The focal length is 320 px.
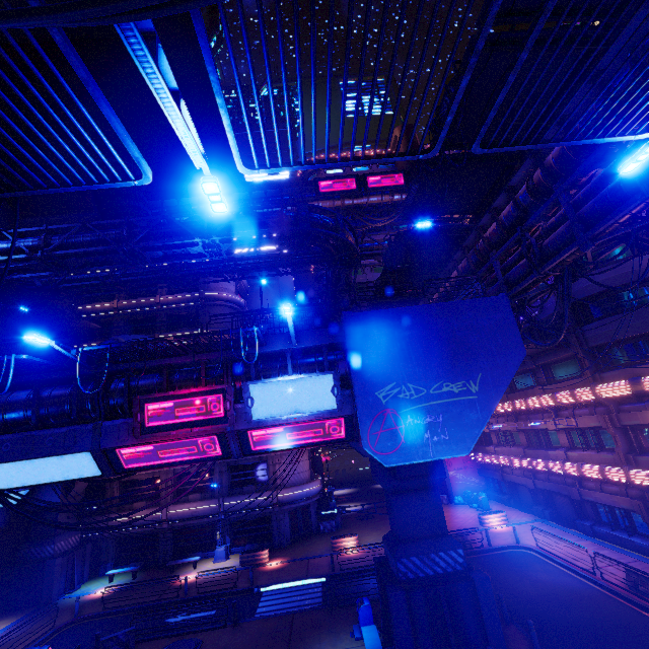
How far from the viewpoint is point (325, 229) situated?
22.2 meters

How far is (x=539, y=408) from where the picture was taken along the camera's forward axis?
25.7m

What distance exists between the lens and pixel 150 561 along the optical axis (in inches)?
1121

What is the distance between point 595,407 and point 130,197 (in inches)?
2018

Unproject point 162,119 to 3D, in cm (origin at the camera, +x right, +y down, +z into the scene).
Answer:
(-3002, -3811, 6022)

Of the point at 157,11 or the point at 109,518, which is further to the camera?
the point at 109,518

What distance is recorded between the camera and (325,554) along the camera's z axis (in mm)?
25516

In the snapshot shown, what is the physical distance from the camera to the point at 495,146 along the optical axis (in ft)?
15.9

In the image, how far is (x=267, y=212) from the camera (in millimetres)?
52031

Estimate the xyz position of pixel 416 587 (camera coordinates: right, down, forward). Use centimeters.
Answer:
(368, 1054, 1300)

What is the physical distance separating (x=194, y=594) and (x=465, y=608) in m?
18.1

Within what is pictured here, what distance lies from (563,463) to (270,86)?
28929 millimetres

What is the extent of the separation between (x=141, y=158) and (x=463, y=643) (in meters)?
17.8

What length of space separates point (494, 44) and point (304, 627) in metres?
24.9

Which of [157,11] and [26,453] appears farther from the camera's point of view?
[26,453]

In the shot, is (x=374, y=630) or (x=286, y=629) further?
(x=286, y=629)

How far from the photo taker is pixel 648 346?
1836cm

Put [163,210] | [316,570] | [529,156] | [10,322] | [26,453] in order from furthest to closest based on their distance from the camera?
[163,210], [10,322], [316,570], [529,156], [26,453]

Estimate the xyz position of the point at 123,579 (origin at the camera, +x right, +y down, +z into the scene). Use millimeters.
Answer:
(-16274, 20619, 26234)

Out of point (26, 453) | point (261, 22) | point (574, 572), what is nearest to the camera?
point (261, 22)

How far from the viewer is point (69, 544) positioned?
86.5ft

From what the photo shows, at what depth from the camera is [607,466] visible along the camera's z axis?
64.3ft

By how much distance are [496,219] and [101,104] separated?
17.2 meters
